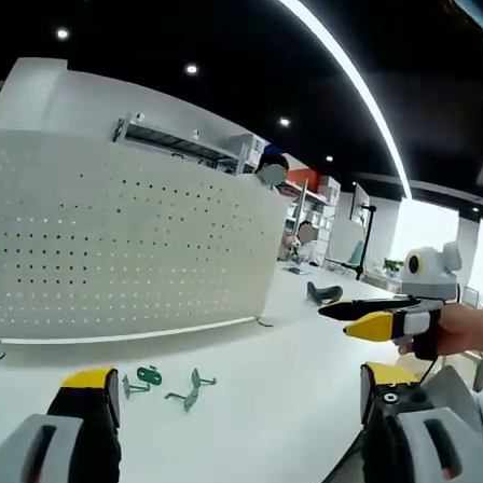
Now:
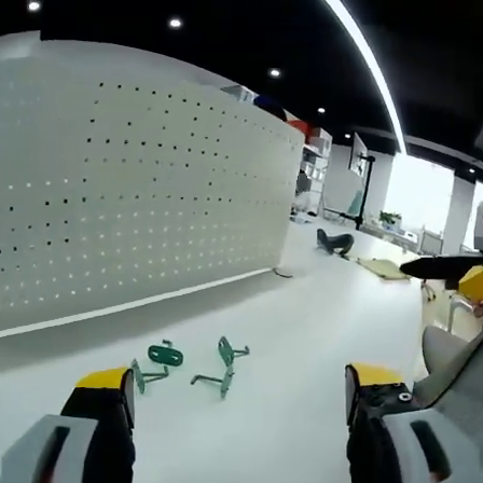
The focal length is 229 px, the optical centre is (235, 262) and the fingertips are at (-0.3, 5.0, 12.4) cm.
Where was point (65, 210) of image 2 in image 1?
[79, 246]
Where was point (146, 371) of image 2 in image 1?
[132, 384]
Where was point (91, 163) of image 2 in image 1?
[101, 210]
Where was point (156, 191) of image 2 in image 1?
[156, 239]
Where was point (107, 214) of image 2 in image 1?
[113, 252]
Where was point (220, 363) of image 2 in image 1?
[190, 388]
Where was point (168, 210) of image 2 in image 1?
[165, 255]
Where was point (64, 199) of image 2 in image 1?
[78, 237]
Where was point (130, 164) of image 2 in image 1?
[134, 215]
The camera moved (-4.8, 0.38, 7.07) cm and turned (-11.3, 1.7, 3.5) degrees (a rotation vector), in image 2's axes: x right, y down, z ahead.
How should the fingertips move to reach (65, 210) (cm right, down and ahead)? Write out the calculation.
Match in image 1: (79, 246)
Lens distortion: too large to triangulate
Depth by eye ≈ 22.3 cm
Right of the camera ≈ -21.4 cm
Down from the camera ≈ -6.5 cm
Offset = (right, down, depth) - fingertips = (-21.4, -6.5, 22.3) - (-0.3, 5.0, 12.4) = (-21.1, -11.5, 9.9) cm
Is that point where the fingertips would close? no
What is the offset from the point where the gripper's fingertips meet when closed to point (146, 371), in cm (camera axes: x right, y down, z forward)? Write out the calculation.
Match in image 1: (132, 384)
Lens distortion: too large to triangulate
Depth by eye ≈ 23.6 cm
Right of the camera ≈ -10.7 cm
Down from the camera ≈ 13.0 cm
Offset = (right, down, depth) - fingertips = (-10.7, 13.0, 23.6) - (-0.3, 5.0, 12.4) = (-10.4, 8.0, 11.2) cm
Is that point where the fingertips would close? no
